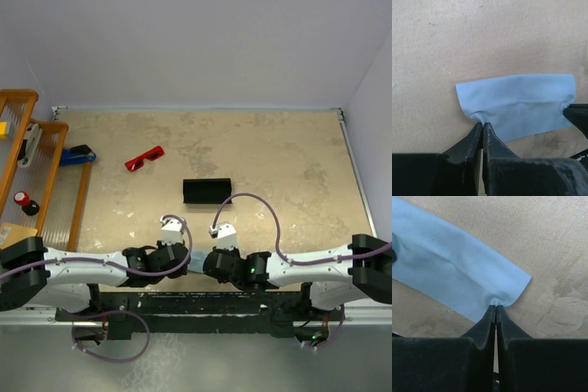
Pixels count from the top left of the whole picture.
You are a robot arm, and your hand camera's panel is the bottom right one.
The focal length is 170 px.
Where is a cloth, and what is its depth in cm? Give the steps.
Pixel: (451, 271)
Edge pixels: (428, 295), (463, 230)
Size in pixels = √((463 - 428)² + (295 - 230)²) = 74 px
Real size ≈ 6.9 cm
Depth = focal length · real size / size in pixels = 170 · 6.9 / 74 = 15.9 cm
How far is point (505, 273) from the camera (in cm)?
14.7
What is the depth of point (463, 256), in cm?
14.7
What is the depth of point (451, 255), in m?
0.15
